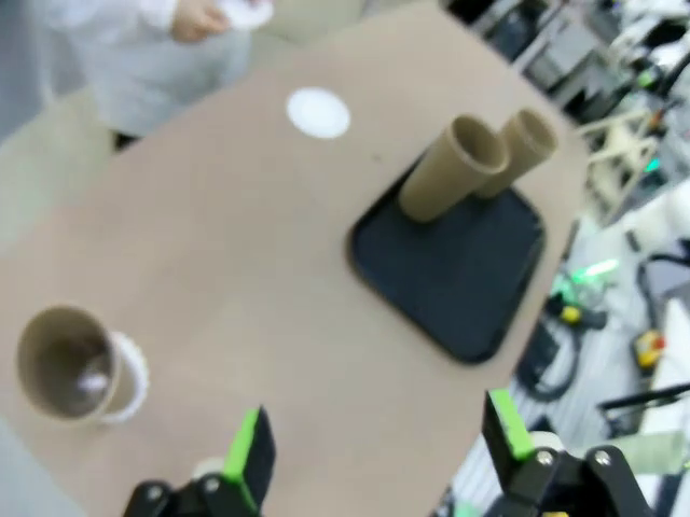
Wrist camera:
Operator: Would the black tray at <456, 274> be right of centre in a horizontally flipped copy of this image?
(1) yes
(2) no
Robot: (2) no
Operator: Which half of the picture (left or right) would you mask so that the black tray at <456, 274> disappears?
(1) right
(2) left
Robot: (1) right
